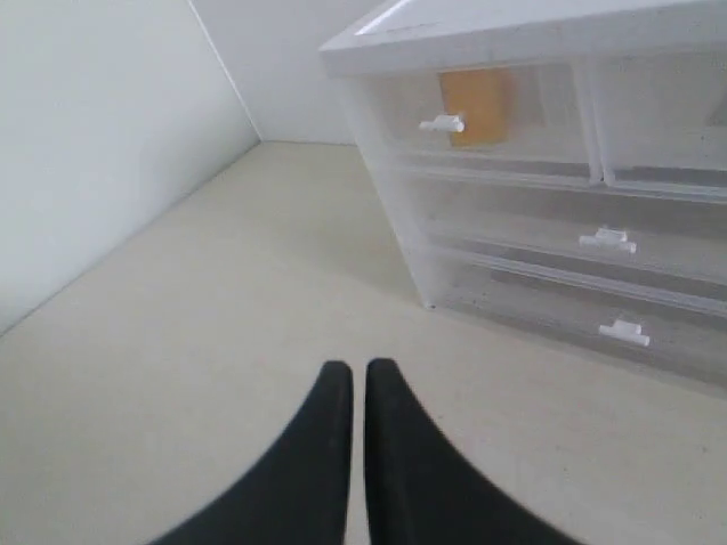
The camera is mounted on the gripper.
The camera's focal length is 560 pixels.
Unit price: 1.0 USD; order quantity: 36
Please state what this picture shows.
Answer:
The picture shows a white cabinet with drawers standing on a pale surface, with two dark gripper fingers in the foreground.
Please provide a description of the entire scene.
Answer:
A white cabinet with several drawers and small white handles stands at the upper right, and an orange-brown rectangular patch is visible at one of its upper drawers. The surface beneath it is pale and largely empty, with a plain whitish wall behind. Two dark, tapering gripper fingers extend into view from the bottom edge.
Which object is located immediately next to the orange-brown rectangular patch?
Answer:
A small white handle is next to the orange-brown rectangular patch.
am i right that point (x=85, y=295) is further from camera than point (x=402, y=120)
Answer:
yes
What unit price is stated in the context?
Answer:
1.0 USD
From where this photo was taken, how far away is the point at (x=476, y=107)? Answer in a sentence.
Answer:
The range from the camera to the point at (x=476, y=107) is 31.9 cm.
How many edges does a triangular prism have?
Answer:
Nine edges
